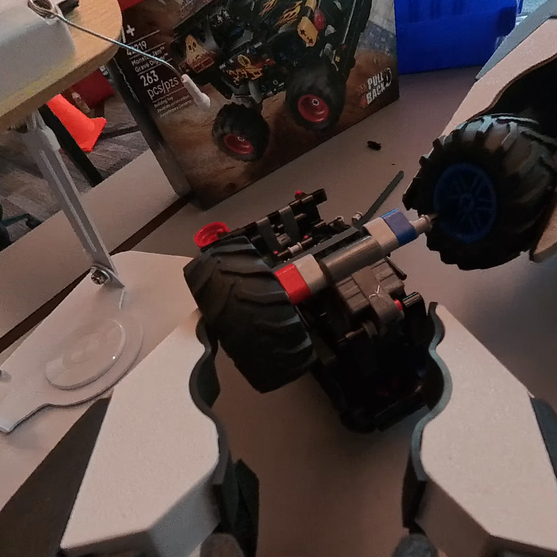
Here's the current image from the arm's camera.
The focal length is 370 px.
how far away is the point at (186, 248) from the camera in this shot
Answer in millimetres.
Roughly 364 millimetres.

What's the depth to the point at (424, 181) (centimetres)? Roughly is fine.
Roughly 15 centimetres.

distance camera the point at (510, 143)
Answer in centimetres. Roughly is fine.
Roughly 12 centimetres.

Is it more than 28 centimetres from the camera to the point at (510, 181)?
No.

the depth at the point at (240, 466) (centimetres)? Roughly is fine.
Roughly 19 centimetres.

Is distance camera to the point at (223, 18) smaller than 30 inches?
Yes.

